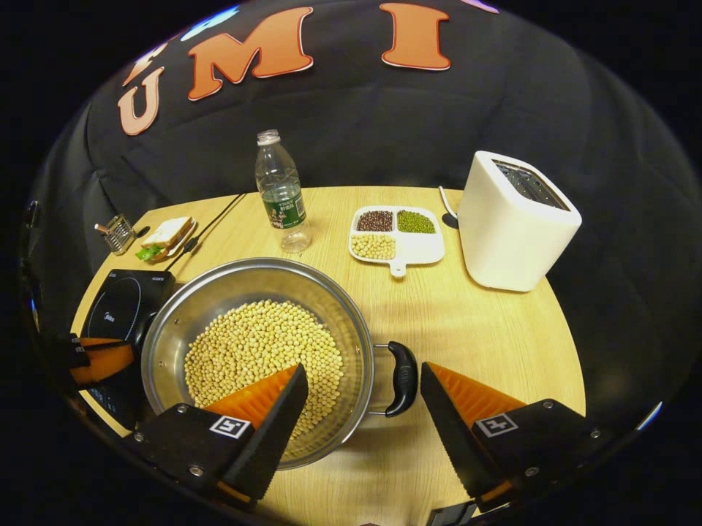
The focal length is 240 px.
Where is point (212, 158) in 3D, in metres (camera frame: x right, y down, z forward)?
(-0.455, -0.388, 0.596)

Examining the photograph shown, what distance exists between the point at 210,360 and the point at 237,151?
25.59 inches

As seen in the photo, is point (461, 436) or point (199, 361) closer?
point (461, 436)

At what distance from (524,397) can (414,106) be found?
0.682 m

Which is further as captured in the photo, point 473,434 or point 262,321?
point 262,321

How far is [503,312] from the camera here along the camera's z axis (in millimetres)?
276

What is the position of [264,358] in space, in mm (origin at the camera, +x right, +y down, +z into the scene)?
(-107, 130, 250)

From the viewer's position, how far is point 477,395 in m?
0.090

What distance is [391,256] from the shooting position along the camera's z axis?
13.90 inches

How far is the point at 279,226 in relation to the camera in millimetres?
352

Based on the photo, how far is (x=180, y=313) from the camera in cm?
24.8

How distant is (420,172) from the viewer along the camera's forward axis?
0.585 metres

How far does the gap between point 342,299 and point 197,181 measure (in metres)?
0.790

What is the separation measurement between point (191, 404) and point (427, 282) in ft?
1.245

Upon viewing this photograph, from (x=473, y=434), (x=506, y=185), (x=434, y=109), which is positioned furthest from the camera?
(x=434, y=109)

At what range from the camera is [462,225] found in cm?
38.2

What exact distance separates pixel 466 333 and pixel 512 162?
0.339m

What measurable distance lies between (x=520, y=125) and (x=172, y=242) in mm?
929

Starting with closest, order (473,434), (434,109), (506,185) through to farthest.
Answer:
(473,434) → (506,185) → (434,109)

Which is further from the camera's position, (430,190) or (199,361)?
(430,190)

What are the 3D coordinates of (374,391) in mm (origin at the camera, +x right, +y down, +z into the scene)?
(25, 161, 223)

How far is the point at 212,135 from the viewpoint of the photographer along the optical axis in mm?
531

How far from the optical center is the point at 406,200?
499 millimetres
